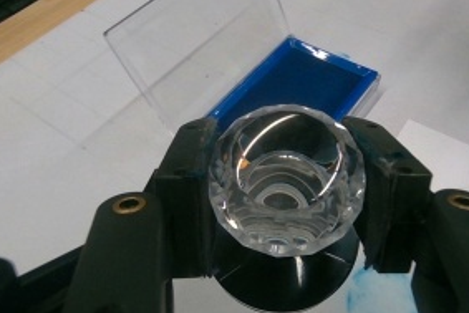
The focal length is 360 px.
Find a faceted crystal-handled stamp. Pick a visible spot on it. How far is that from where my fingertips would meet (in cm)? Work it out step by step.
Where the fingertips would meet: pixel (276, 155), depth ≈ 10.8 cm
Faceted crystal-handled stamp: pixel (285, 184), depth ≈ 9.3 cm
Forward = object depth − fingertip depth = 9.3 − 10.8 = -1.5 cm
Right of the fingertips ≈ 0.2 cm
Down from the fingertips ≈ 0.8 cm
Distance = √(forward² + right² + down²) = √((-1.5)² + 0.2² + 0.8²) = 1.7 cm
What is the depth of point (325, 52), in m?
0.291
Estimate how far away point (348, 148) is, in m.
0.093
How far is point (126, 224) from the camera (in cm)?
7.1
